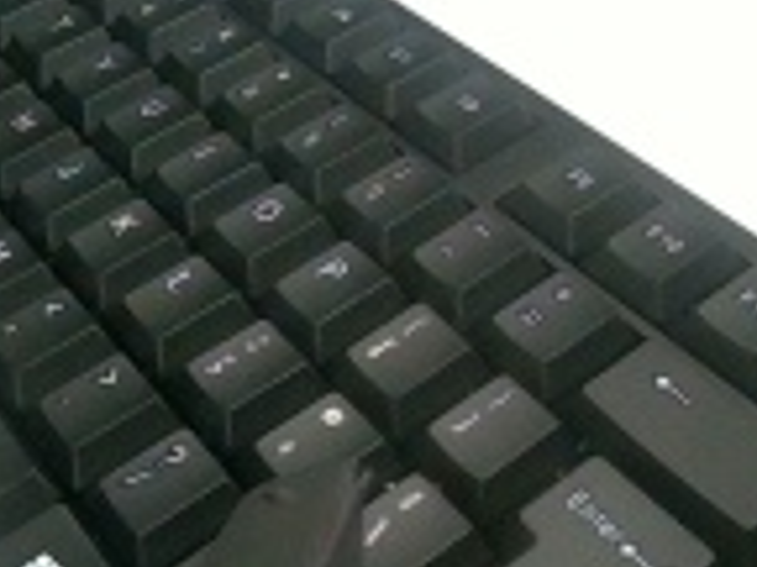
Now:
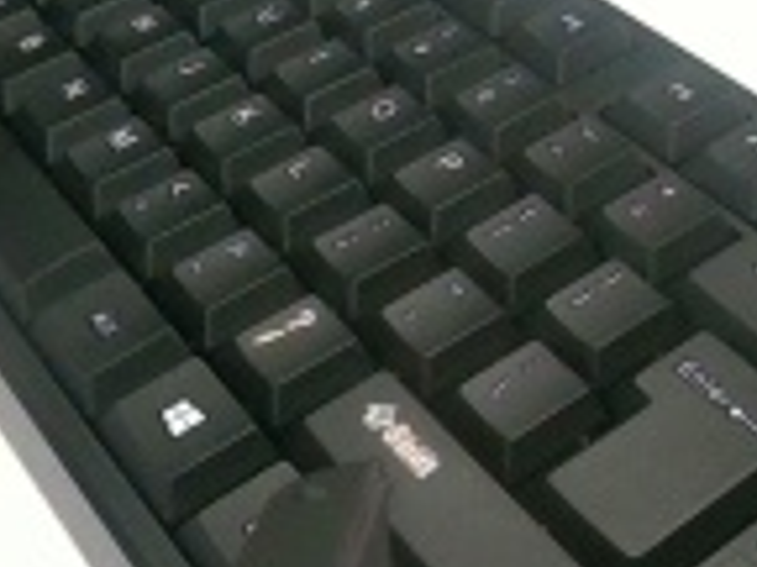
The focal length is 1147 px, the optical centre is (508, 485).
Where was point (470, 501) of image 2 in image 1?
out of view
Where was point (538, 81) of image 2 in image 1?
[434, 169]
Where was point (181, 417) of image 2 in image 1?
out of view
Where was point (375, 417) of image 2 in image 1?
out of view
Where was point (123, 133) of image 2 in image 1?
out of view
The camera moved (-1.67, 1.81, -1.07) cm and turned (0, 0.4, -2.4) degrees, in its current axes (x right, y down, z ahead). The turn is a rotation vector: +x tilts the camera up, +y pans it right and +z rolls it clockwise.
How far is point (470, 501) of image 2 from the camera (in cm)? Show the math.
Same point in image 1: out of view, so can't triangulate
Depth ≈ 14.5 cm
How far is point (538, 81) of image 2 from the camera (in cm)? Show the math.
Same point in image 1: (434, 169)
Lens distortion: small
Corrected for the turn = (434, 169) rotated by (0, -0.4, 2.4) degrees = (439, 166)
Disparity in x = 439 - 538 = -99 px
Pixels from centre = 439 - 508 = -69 px
Depth = (focal length * move right - pixels from centre * move ahead) / disparity = (1147 * (-1.67) - (-69) * (-1.07)) / (-99) = (-1915.49 - 73.83) / (-99) = -1989.32 / (-99) = 20.1 cm
